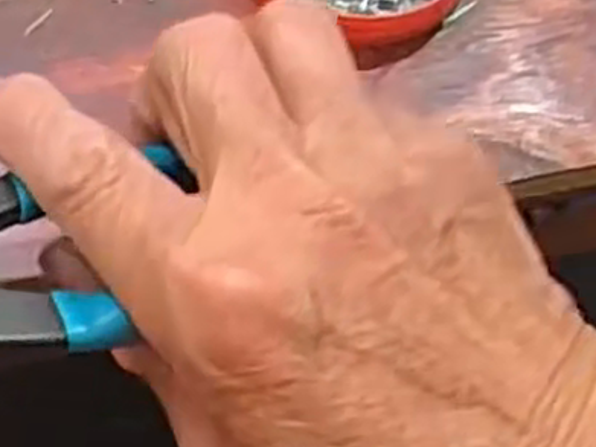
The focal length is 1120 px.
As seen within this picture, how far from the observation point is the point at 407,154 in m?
0.22

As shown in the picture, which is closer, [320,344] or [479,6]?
[320,344]

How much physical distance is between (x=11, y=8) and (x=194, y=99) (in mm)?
179

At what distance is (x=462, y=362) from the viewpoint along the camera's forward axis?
0.20 meters

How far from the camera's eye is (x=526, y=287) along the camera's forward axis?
21.9 cm

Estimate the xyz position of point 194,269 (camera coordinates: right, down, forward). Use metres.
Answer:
(-0.018, 0.008, 0.191)

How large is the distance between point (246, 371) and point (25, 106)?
7.1cm

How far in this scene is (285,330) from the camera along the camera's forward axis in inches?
7.50

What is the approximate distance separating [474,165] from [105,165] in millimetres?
71

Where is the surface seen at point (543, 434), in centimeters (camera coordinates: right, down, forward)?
(4.3, 3.7, 20.4)

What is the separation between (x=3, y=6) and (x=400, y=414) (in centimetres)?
23.3

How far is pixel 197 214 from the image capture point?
20.0cm

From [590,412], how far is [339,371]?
0.05m

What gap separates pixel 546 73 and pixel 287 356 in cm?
21.4

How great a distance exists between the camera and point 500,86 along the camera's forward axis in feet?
1.22

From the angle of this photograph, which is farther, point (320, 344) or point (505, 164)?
point (505, 164)

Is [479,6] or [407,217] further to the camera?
[479,6]

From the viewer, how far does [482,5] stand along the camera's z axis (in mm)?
383

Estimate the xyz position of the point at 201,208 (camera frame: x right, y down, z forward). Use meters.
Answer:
(-0.017, -0.003, 0.201)

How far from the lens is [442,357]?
0.20 m

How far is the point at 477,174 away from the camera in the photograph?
0.22 m
